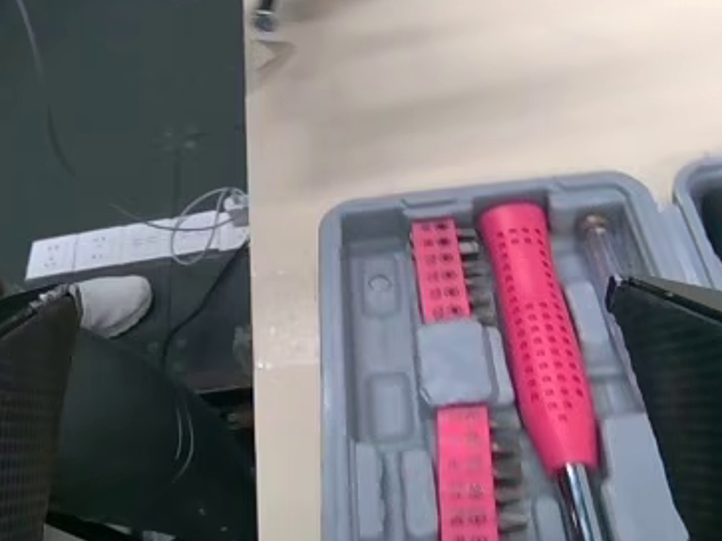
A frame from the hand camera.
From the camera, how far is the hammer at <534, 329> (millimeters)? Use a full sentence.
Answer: Seen from the camera, the hammer at <534, 329> lies at a depth of 268 mm.
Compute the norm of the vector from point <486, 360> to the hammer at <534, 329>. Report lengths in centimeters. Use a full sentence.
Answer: The straight-line distance between point <486, 360> and the hammer at <534, 329> is 2 cm.
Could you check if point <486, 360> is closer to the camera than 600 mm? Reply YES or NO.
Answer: YES
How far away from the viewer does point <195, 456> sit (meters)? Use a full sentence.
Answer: From the viewpoint of this photo, point <195, 456> is 0.50 m away.
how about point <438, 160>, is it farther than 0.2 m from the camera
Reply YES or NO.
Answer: YES
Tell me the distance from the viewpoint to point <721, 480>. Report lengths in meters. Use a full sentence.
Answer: The distance from the camera to point <721, 480> is 0.08 m.
